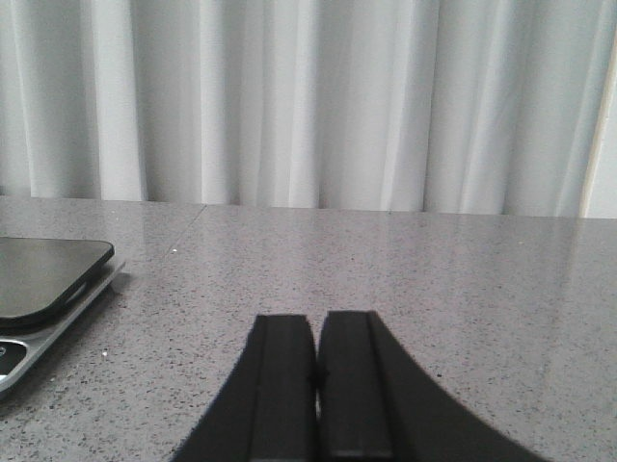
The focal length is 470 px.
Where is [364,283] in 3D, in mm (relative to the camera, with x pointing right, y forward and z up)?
(58, 465, -62)

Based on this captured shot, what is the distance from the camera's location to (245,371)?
0.083m

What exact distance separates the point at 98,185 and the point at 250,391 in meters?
0.745

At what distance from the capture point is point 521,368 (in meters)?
0.337

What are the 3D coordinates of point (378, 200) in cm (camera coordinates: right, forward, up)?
(11.5, 74.5, 3.0)

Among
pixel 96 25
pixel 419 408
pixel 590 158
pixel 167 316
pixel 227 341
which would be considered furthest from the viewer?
pixel 590 158

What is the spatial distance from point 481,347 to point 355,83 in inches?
17.70

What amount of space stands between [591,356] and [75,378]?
361mm

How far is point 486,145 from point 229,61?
15.55 inches

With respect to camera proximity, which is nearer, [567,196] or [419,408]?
[419,408]

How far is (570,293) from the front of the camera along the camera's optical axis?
466 millimetres

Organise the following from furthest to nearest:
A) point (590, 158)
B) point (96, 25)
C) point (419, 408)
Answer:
1. point (590, 158)
2. point (96, 25)
3. point (419, 408)

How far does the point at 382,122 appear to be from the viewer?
70.9 centimetres

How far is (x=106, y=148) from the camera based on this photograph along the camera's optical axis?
2.330 feet

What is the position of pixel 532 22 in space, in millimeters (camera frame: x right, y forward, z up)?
(318, 670, 276)

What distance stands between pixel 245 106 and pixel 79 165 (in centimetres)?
27.5

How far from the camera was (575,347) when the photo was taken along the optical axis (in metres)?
0.367

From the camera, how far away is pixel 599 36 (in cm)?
66.3

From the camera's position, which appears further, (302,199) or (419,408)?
(302,199)

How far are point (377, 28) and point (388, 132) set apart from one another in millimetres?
146

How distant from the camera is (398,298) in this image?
43.5 centimetres

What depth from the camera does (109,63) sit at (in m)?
0.669

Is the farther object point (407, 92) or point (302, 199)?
point (302, 199)
